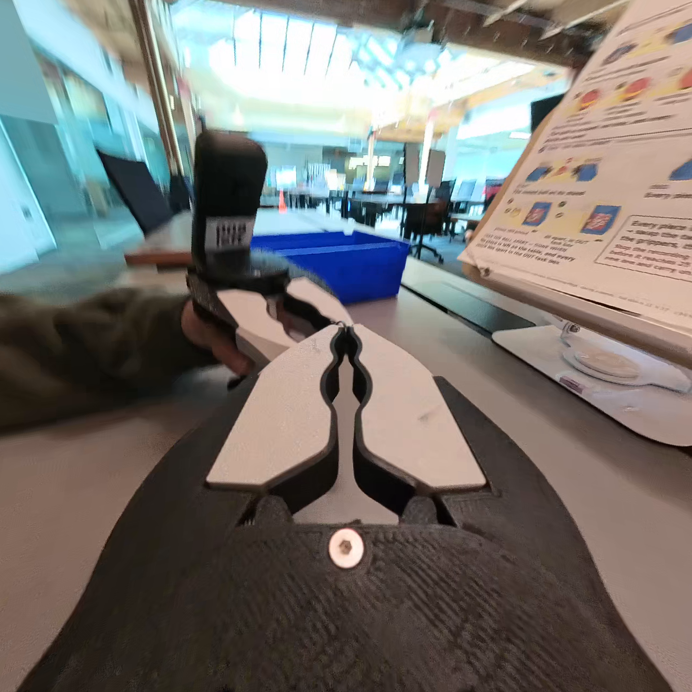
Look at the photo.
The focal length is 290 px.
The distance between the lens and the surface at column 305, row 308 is 0.21 metres.
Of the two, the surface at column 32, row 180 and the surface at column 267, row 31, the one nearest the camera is the surface at column 32, row 180.
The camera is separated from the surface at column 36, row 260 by 3.71 metres.
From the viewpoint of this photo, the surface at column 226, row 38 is 4.61 metres away.
